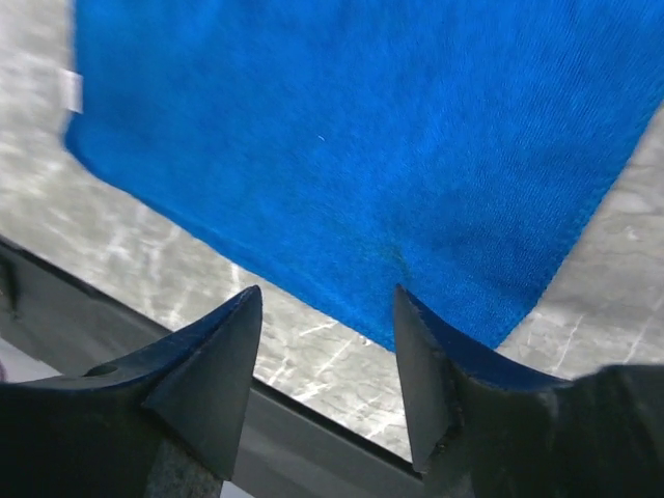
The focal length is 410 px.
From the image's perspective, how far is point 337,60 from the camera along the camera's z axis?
0.571 feet

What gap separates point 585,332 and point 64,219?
0.35 m

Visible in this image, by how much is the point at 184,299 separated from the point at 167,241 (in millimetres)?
44

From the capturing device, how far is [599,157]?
0.15 m

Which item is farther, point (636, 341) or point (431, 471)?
point (636, 341)

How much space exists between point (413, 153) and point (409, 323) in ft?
0.29

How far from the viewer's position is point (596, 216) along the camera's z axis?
158mm

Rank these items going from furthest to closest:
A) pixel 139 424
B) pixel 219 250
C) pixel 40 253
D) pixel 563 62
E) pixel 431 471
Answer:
pixel 40 253
pixel 219 250
pixel 563 62
pixel 431 471
pixel 139 424

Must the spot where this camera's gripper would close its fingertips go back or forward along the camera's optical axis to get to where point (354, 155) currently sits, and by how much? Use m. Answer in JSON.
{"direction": "forward", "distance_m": 0.038}

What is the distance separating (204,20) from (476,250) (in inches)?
6.61

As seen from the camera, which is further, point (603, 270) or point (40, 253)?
point (40, 253)

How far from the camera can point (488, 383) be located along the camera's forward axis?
64 millimetres

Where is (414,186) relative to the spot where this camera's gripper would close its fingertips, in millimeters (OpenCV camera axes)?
(38, -45, 31)

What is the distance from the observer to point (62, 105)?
26.7 cm

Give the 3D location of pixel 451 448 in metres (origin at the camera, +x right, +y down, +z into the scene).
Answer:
(0.020, 0.036, 0.071)

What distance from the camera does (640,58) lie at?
13.2 centimetres

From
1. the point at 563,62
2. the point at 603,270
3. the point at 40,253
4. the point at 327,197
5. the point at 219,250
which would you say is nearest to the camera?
the point at 563,62

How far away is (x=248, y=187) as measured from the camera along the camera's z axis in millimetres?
221

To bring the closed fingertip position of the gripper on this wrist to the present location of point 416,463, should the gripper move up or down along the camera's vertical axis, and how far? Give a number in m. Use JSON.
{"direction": "down", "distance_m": 0.038}

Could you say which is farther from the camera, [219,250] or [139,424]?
[219,250]

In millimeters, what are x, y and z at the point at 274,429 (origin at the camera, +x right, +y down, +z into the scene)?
(-47, 131, 293)

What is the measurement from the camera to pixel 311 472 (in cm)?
29.4

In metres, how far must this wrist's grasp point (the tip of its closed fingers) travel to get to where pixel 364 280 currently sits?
0.06

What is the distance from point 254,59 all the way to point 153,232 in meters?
0.14

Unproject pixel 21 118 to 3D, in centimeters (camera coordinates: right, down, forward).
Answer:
(-23.0, -9.3, 29.1)

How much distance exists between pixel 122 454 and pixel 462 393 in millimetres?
53

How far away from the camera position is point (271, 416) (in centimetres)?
29.0
